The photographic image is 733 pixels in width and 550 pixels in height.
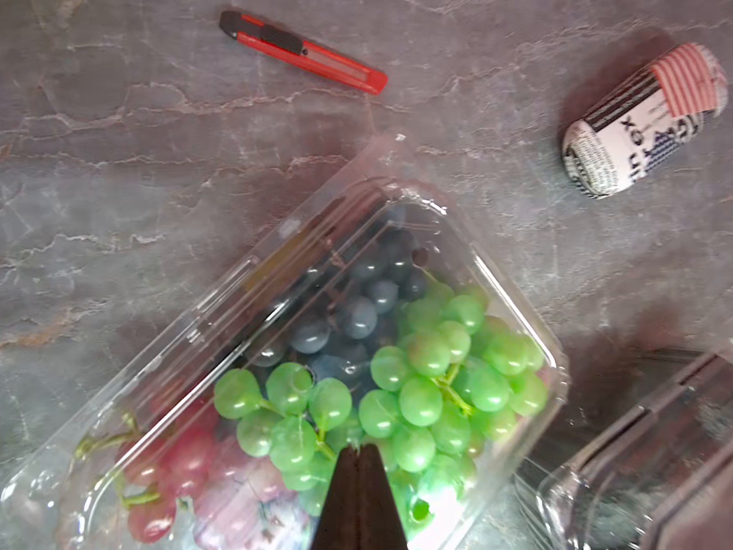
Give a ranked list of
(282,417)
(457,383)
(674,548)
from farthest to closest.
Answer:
(674,548) → (457,383) → (282,417)

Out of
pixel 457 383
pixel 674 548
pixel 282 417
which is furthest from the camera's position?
pixel 674 548

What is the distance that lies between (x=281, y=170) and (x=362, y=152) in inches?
2.06

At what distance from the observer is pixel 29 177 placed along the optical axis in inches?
6.95

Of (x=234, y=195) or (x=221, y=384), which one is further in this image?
(x=234, y=195)

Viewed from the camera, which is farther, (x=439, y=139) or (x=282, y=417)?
(x=439, y=139)

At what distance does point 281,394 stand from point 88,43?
19.9 centimetres

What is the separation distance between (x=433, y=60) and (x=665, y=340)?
11.45 inches

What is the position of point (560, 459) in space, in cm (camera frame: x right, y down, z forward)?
(11.6, 10.3, 22.3)

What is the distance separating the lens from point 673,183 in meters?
0.316

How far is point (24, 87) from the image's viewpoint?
175 mm

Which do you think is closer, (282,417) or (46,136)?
(282,417)

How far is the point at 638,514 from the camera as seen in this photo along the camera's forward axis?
0.667 feet

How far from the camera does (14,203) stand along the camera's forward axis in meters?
0.175

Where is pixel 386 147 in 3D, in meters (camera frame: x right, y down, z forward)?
(0.013, -0.079, 0.235)

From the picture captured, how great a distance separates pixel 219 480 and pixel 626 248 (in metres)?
0.329

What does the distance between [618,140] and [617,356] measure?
159mm

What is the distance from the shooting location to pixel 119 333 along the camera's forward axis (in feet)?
0.626

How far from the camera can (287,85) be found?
0.214m

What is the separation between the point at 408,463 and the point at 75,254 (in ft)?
0.626

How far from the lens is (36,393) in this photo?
0.180m

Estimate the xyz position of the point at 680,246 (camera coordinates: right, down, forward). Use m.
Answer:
(0.273, -0.024, 0.319)

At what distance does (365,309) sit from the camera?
0.158 meters
